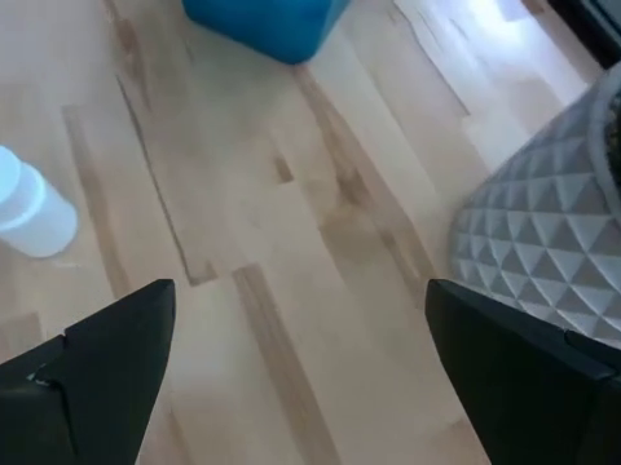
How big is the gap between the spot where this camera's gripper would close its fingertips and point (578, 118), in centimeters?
14.5

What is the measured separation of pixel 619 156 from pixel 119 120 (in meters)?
0.276

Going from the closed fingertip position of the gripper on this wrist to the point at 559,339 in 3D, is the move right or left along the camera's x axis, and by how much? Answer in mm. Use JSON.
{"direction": "right", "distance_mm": 43}

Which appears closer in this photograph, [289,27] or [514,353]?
[514,353]

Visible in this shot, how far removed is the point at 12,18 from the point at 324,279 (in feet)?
1.003

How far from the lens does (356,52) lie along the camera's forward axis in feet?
1.082

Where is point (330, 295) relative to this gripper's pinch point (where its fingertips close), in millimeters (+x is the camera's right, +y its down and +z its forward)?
(11, 20, 150)

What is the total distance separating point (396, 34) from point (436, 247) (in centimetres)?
17.9

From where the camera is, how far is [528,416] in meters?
0.077

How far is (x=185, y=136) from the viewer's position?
28.3 centimetres

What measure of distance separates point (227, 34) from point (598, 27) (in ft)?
0.973

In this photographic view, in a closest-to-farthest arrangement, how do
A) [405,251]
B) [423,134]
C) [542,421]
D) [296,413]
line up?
[542,421]
[296,413]
[405,251]
[423,134]

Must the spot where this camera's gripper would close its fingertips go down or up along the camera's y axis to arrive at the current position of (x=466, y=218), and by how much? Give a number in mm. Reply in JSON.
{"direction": "up", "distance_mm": 26}

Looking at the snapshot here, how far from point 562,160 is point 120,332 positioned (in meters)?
0.181

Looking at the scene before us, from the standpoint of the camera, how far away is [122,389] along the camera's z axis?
72 millimetres

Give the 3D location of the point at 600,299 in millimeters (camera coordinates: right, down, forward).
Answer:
(114, 26, 176)

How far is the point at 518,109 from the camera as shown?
1.086 feet

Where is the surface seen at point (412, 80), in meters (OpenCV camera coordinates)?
(0.076, -0.116, 0.327)

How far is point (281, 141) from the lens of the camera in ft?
0.961

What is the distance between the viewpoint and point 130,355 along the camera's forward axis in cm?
7.5

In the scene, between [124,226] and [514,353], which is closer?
[514,353]

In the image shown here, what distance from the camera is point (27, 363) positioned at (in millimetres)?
59

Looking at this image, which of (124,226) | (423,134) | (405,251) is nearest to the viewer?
(124,226)

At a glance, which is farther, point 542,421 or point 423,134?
point 423,134

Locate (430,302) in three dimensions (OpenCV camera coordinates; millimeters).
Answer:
(30, 18, 111)

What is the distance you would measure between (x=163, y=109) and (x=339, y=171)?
13.1cm

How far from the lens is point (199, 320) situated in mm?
243
